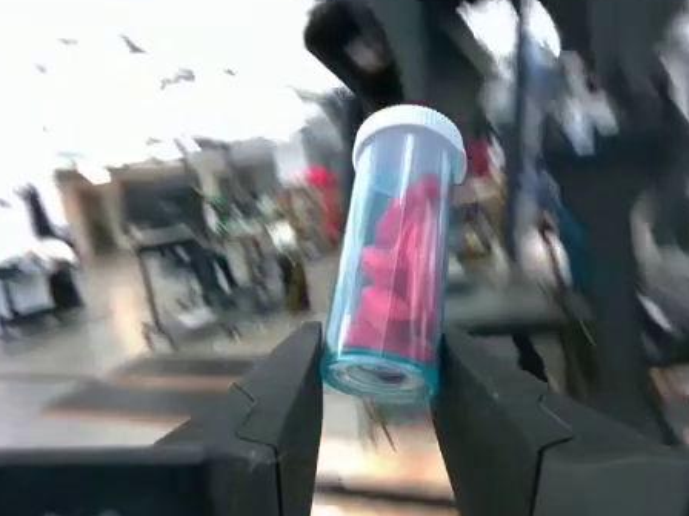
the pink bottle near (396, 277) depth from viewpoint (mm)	96
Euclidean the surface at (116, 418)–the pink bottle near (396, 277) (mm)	3337
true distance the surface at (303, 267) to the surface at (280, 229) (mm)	434
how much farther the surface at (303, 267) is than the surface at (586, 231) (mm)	4358
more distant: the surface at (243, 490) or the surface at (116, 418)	surface at (116, 418)
